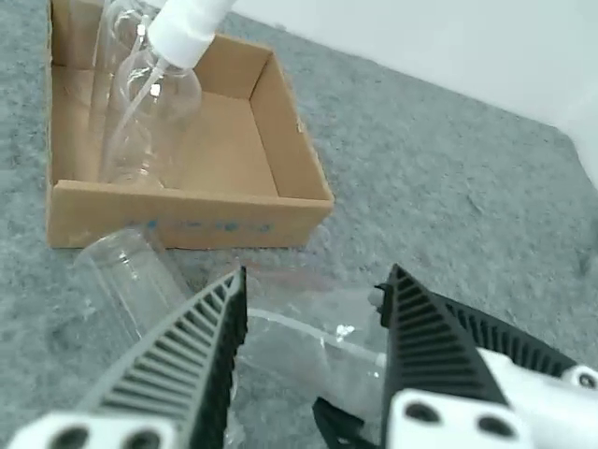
Q: For this image, is pixel (554, 126) less than 1500 mm away from the camera?
(A) Yes (B) No
A: A
Q: Of pixel (436, 94) and pixel (8, 33), which is a longer way from the camera?
(A) pixel (436, 94) (B) pixel (8, 33)
A: A
Q: camera to pixel (344, 243) distance pls
(A) 409 mm (B) 155 mm (C) 252 mm (D) 665 mm
A: A
Q: Using depth, how far is pixel (344, 243) from pixel (141, 406)?
(A) 224 mm (B) 508 mm (C) 149 mm (D) 337 mm
A: D
Q: Compute the depth of pixel (141, 406) in camera coordinates.
(A) 81 mm (B) 39 mm
A: A
Q: Determine whether pixel (59, 394) is located at a distance greater than 400 mm from the camera.
(A) No (B) Yes
A: A
